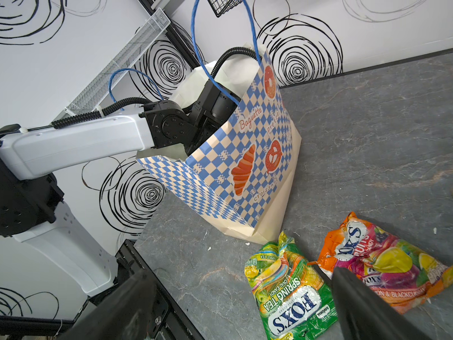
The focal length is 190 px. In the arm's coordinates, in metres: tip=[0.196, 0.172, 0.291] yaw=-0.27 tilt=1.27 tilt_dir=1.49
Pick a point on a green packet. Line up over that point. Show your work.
Green packet: pixel (288, 291)
Going straight down, the gripper lands at: (346, 328)
Offset right in the picture ≈ -0.069 m
Offset up in the picture ≈ 0.045 m
Picture right, in the arm's axes = (cos(yaw), sin(yaw)) = (cos(-0.27), sin(-0.27)) = (0.964, -0.267)
Picture up, in the arm's axes = (-sin(yaw), cos(yaw)) = (0.267, 0.964)
Move = offset right * picture right + offset up * picture up = -0.069 * (0.964, -0.267) + 0.045 * (0.267, 0.964) = (-0.055, 0.062) m
New position = tip + move = (0.196, 0.172) + (-0.055, 0.062) = (0.141, 0.234) m
Distance to move = sqrt((-0.055)^2 + 0.062^2) = 0.083 m
Lined up before moving (within 0.02 m)? 0.083 >= 0.02, so no
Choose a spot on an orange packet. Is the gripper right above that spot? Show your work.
Orange packet: pixel (388, 265)
Going straight down, the gripper lands at: (346, 328)
Offset right in the picture ≈ 0.079 m
Offset up in the picture ≈ 0.052 m
Picture right, in the arm's axes = (cos(yaw), sin(yaw)) = (cos(-0.27), sin(-0.27)) = (0.964, -0.267)
Picture up, in the arm's axes = (-sin(yaw), cos(yaw)) = (0.267, 0.964)
Move = offset right * picture right + offset up * picture up = 0.079 * (0.964, -0.267) + 0.052 * (0.267, 0.964) = (0.090, 0.029) m
New position = tip + move = (0.196, 0.172) + (0.090, 0.029) = (0.286, 0.201) m
Distance to move = sqrt(0.090^2 + 0.029^2) = 0.095 m
Lined up (within 0.02 m)? 0.095 >= 0.02, so no
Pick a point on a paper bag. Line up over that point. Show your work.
Paper bag: pixel (241, 176)
Going straight down, the gripper lands at: (346, 328)
Offset right in the picture ≈ -0.054 m
Offset up in the picture ≈ 0.151 m
Picture right, in the arm's axes = (cos(yaw), sin(yaw)) = (cos(-0.27), sin(-0.27)) = (0.964, -0.267)
Picture up, in the arm's axes = (-sin(yaw), cos(yaw)) = (0.267, 0.964)
Move = offset right * picture right + offset up * picture up = -0.054 * (0.964, -0.267) + 0.151 * (0.267, 0.964) = (-0.012, 0.160) m
New position = tip + move = (0.196, 0.172) + (-0.012, 0.160) = (0.184, 0.332) m
Distance to move = sqrt((-0.012)^2 + 0.160^2) = 0.160 m
Lined up before moving (within 0.02 m)? 0.160 >= 0.02, so no
